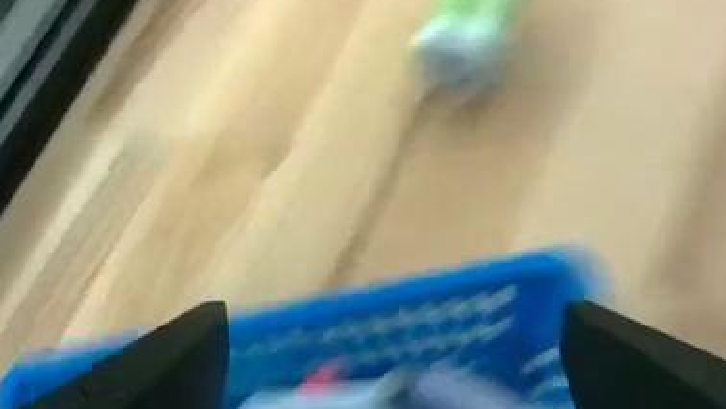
Lateral offset, tool tip to the tray at (494, 315)? Answer in centimeters.
right by 3.0 cm
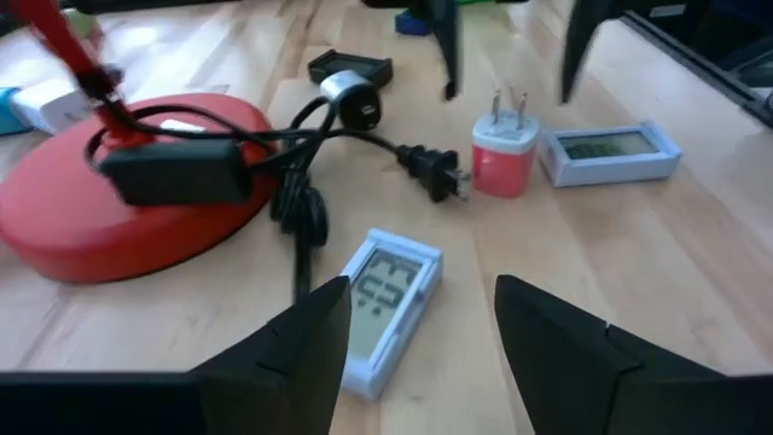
Lateral offset, tool tip to the pink charger at (500, 157)? Answer in centimeters.
right by 4.2 cm
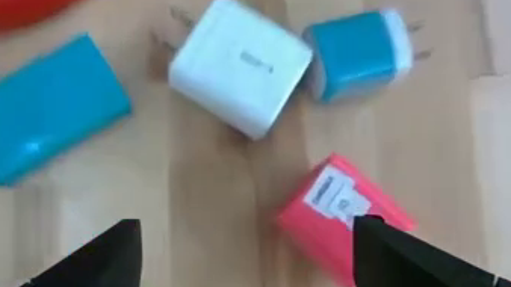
Lateral offset, tool tip to the flat teal rectangle at (40, 108)? Answer in centimeters.
left by 7.9 cm
